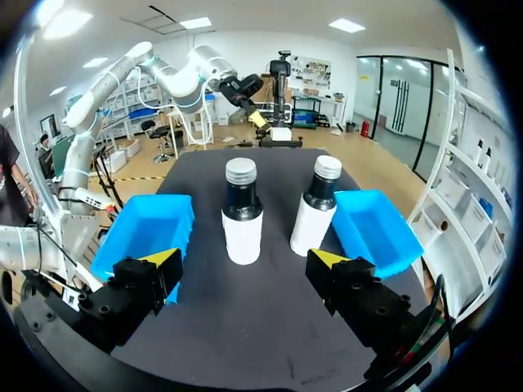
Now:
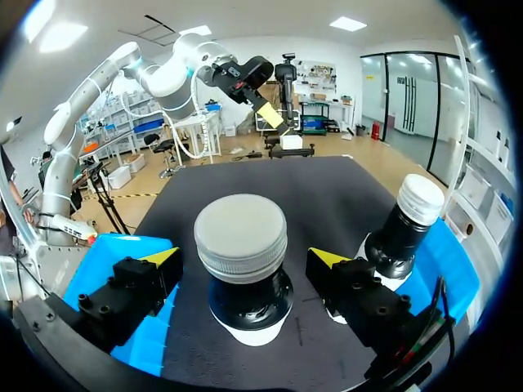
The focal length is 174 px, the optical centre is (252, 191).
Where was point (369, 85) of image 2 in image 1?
[363, 84]
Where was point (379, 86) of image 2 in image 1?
[372, 86]
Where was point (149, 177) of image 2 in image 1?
[143, 162]
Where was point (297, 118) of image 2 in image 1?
[289, 111]
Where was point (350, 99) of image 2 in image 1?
[343, 96]
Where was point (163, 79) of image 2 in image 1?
[180, 83]
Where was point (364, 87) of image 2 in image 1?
[357, 86]
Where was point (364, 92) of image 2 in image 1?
[356, 91]
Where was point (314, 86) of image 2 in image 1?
[307, 82]
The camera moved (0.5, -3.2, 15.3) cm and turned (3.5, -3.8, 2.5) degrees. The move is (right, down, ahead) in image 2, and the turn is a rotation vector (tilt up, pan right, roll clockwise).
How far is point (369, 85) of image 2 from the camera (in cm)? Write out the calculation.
In image 1: (363, 84)
Lens distortion: too large to triangulate
Depth ≈ 313.2 cm
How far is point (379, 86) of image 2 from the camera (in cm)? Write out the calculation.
In image 1: (372, 86)
Lens distortion: too large to triangulate
Depth ≈ 278.1 cm
